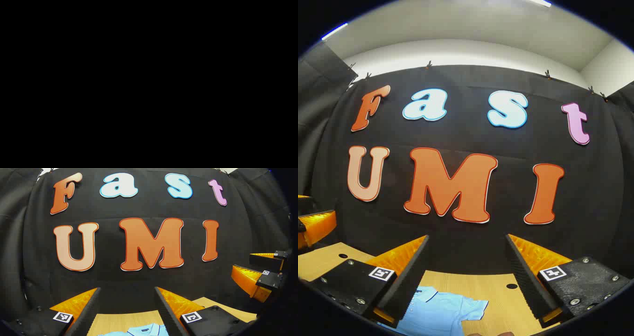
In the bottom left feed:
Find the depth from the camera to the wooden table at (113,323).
The estimated depth of the wooden table at (113,323) from the camera is 0.511 m.
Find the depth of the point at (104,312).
The estimated depth of the point at (104,312) from the camera is 0.612 m.
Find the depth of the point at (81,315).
The estimated depth of the point at (81,315) from the camera is 0.071 m.
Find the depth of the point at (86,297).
The estimated depth of the point at (86,297) from the camera is 0.111 m.
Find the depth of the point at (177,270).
The estimated depth of the point at (177,270) from the camera is 0.661 m.
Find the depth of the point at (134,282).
The estimated depth of the point at (134,282) from the camera is 0.619 m.
